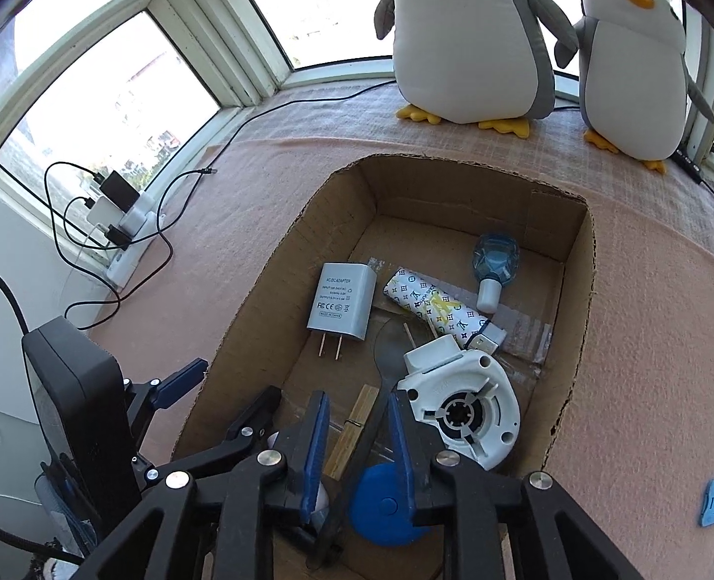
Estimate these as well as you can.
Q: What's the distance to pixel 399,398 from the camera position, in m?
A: Close to 0.111m.
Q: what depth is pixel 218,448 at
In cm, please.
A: Looks like 14.0cm.
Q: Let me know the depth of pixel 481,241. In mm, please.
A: Roughly 190mm from the viewpoint.
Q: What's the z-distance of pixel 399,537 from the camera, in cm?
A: Approximately 12.1cm.
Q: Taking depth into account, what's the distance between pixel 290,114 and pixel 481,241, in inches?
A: Roughly 15.5in in a straight line.
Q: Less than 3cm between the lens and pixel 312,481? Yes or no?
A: no
